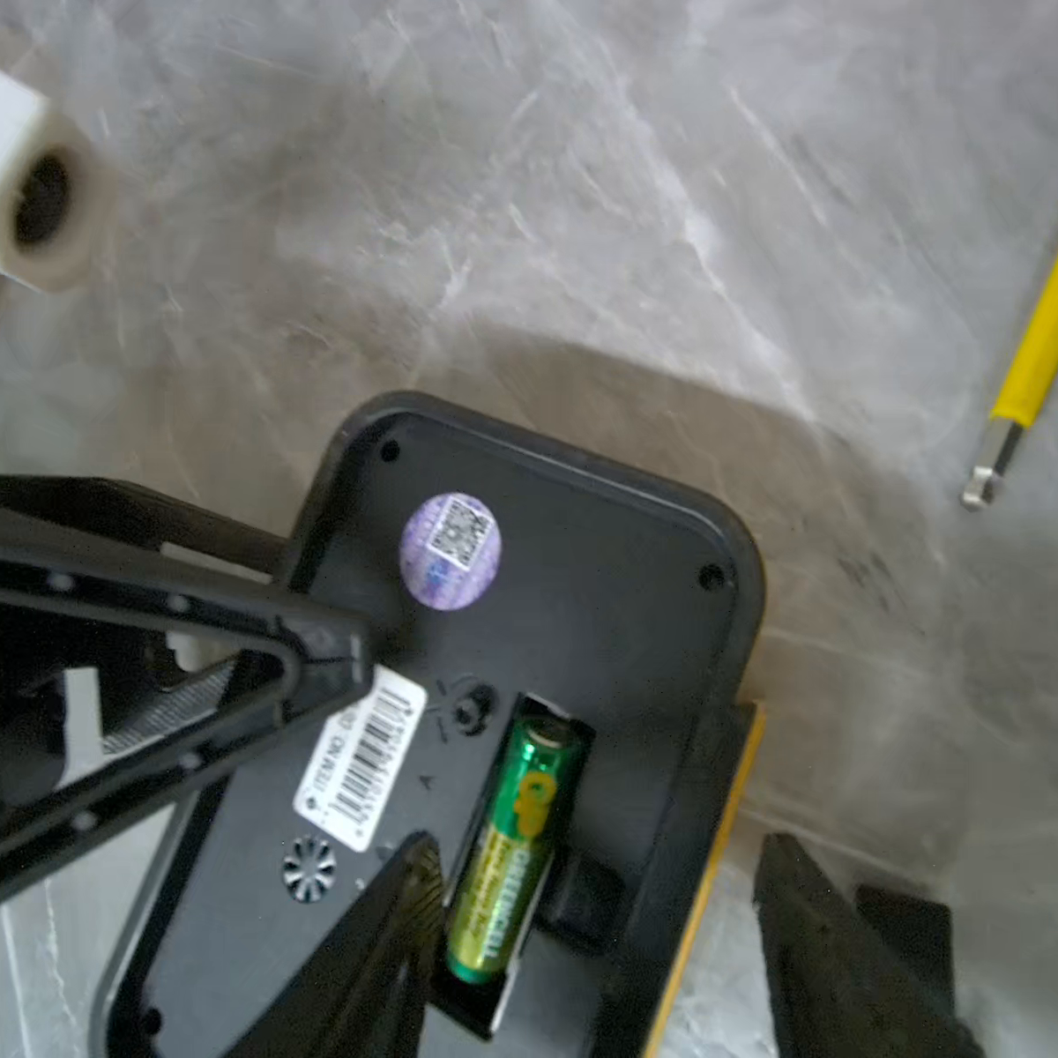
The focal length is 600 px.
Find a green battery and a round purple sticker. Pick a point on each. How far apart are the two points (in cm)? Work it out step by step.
Green battery: at (540, 758), depth ≈ 11.3 cm
Round purple sticker: at (452, 538), depth ≈ 13.2 cm
Difference across the image ≈ 4.4 cm
Depth difference = 13.2 − 11.3 = 1.9 cm
Straight-line distance = √(difference across the image² + depth difference²) = √(4.4² + 1.9²) = 4.8 cm
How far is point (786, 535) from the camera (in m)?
0.15
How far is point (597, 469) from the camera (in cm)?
12.5
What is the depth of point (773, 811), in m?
0.14
